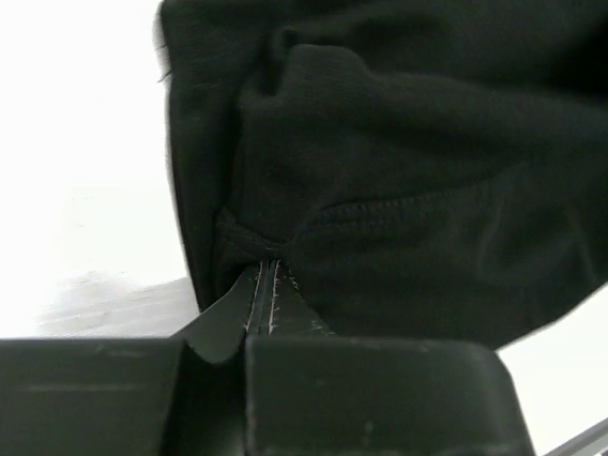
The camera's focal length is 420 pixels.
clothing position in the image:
x=400, y=176
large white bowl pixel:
not visible
